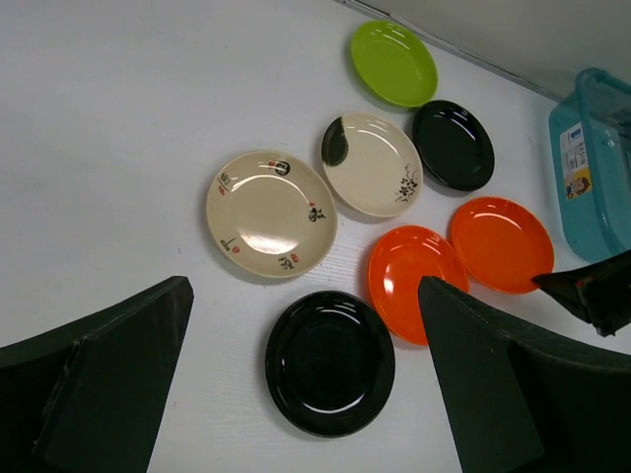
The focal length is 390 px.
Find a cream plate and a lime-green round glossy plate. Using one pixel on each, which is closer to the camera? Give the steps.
Cream plate: at (371, 162), depth ~ 52.0 cm
Lime-green round glossy plate: at (395, 64), depth ~ 58.5 cm
Depths: 52.0 < 58.5
Closer: cream plate
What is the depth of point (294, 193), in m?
0.460
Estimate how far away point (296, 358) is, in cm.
39.8
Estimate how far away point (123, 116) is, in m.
0.412
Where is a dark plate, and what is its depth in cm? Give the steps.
Pixel: (452, 143)
Edges: (426, 104), (480, 186)
Size in the image = sqrt((480 - 426)**2 + (186 - 104)**2) = 98 px
Physical size ~ 14.8 cm
Distance from the camera = focal length * physical size / size in the image = 390 * 14.8 / 98 = 58.9 cm
